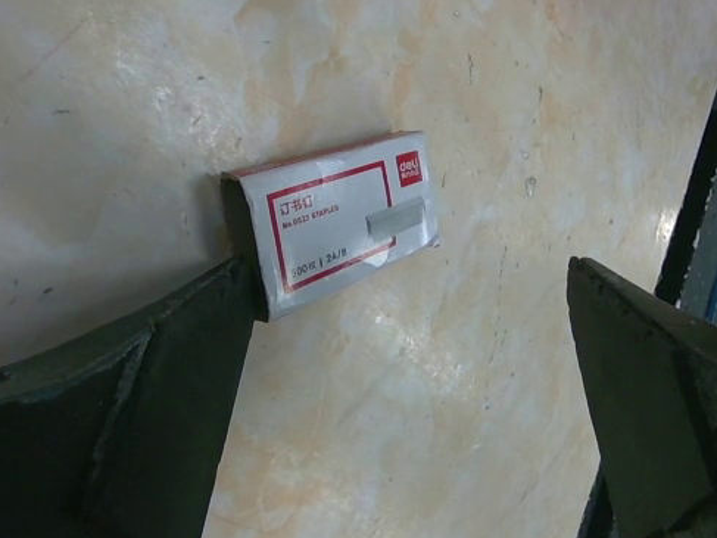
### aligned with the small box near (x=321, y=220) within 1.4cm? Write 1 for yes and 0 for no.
0

